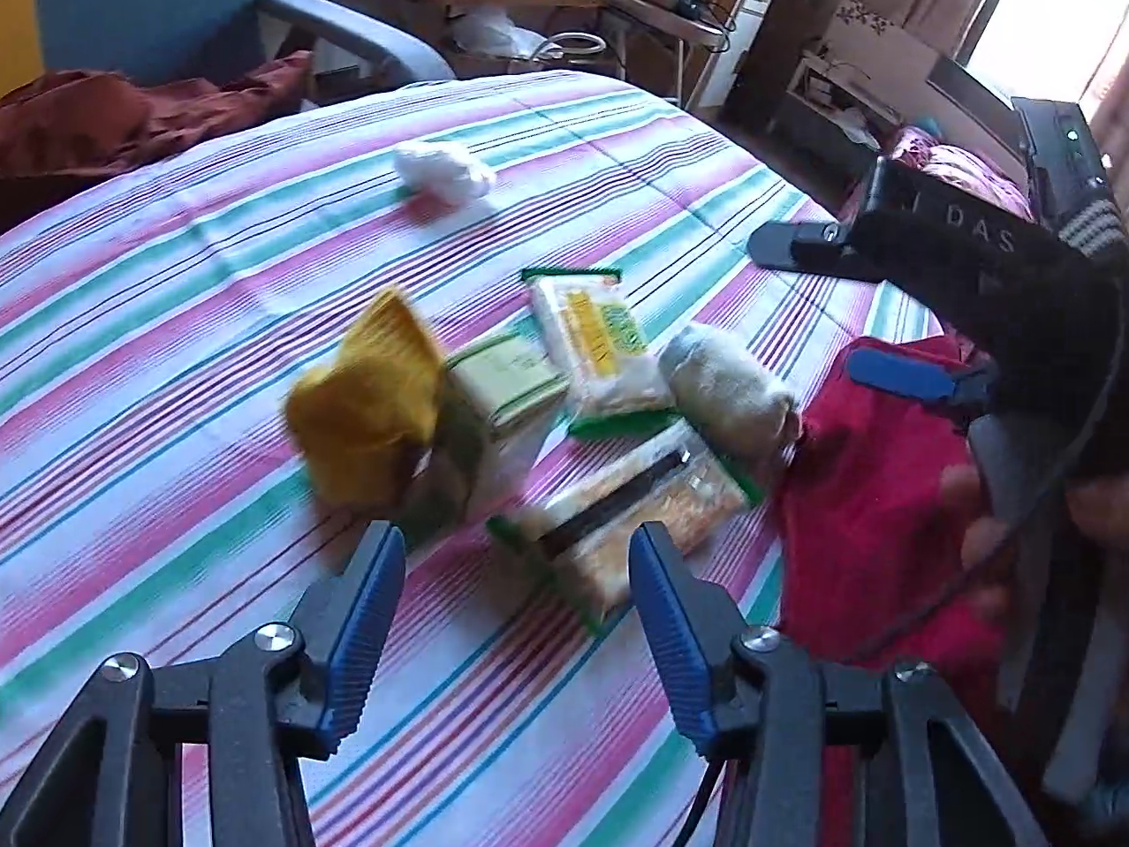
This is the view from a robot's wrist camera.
Prompt: Width of the yellow knitted sock at column 358, row 414 greater than 80 mm?
(A) No (B) Yes
Response: A

Prompt: Work out how long the yellow knitted sock at column 358, row 414 is.
(A) 39 mm (B) 121 mm (C) 68 mm
Response: C

